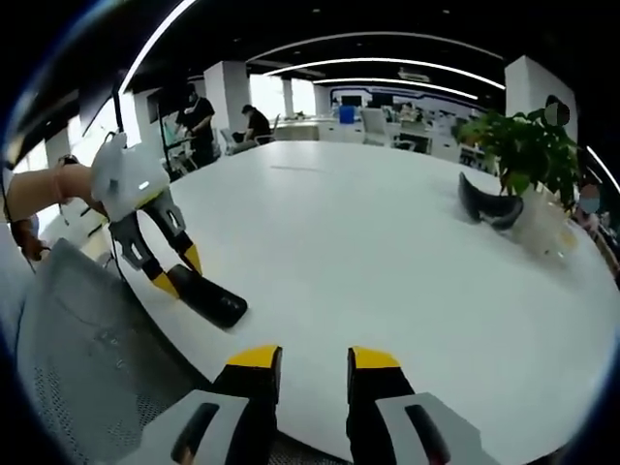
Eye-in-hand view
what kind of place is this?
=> it looks like an open office with long strip lights on the ceiling.
Is the table located at (387, 253) in excess of 0.1 m from the lens?
=> yes
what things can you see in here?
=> a white table, a green plant, a small black object, a curved dark object, grippers, chairs and people
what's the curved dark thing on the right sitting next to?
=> a leafy green plant
How far off is the point at (171, 283) from whoever took this picture (m)?
=> 0.214
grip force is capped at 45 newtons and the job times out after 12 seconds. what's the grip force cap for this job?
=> the grip force is capped at 45 newtons.
depth of the point at (187, 121)
[m]
=> 1.734
